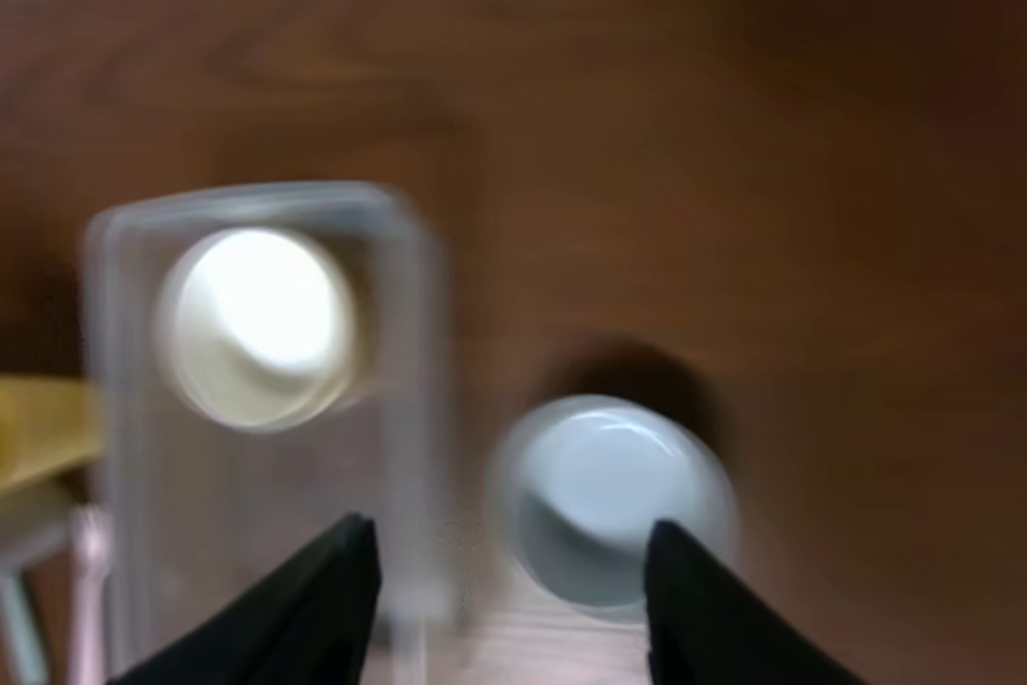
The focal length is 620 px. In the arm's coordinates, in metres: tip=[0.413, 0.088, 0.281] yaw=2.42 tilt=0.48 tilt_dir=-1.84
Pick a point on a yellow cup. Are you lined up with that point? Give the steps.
Yellow cup: at (12, 425)
Where the gripper would land: (611, 396)
Error right in the image ≈ -0.368 m
Error up in the image ≈ -0.020 m
Image right, in the arm's axes = (cos(yaw), sin(yaw)) = (cos(2.42), sin(2.42)) = (-0.751, 0.661)
Image up, in the arm's axes = (-sin(yaw), cos(yaw)) = (-0.661, -0.751)
Move = error right * image right + error up * image up = -0.368 * (-0.751, 0.661) + (-0.020) * (-0.661, -0.751) = (0.290, -0.228) m
New position = tip + move = (0.413, 0.088) + (0.290, -0.228) = (0.703, -0.140) m
Distance to move = sqrt(0.290^2 + (-0.228)^2) = 0.369 m
Lined up (within 0.02 m)? 0.369 >= 0.02, so no
